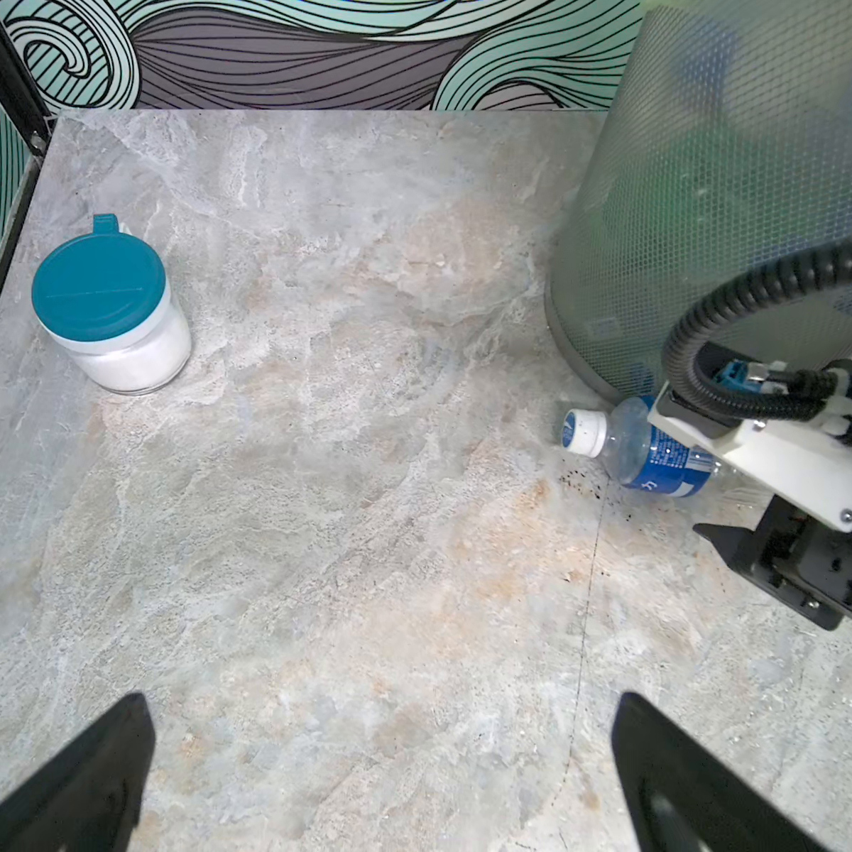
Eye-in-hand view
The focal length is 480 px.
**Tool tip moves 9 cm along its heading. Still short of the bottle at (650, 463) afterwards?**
yes

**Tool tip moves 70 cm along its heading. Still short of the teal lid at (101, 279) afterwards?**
no

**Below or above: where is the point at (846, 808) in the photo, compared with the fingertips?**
below

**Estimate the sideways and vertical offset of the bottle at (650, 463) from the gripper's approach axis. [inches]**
right: 7.1 in, down: 2.6 in

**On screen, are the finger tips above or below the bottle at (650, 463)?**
below

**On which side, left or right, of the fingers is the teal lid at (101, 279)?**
left

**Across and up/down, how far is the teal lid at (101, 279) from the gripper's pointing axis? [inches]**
left: 7.3 in, up: 1.3 in

